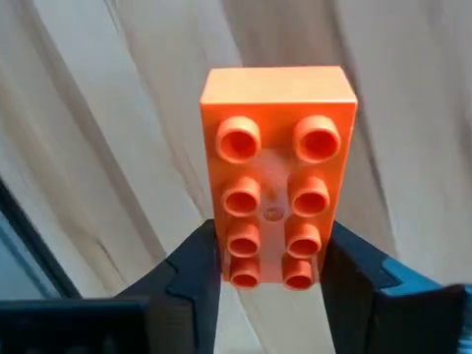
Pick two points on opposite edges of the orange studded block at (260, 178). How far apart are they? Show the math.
Physical size: about 3.1 cm
Edge pixels: (209, 178), (341, 178)
Size in pixels = 341 - 209 = 132 px
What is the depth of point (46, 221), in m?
0.221
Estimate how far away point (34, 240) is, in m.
0.233
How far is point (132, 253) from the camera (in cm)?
21.2
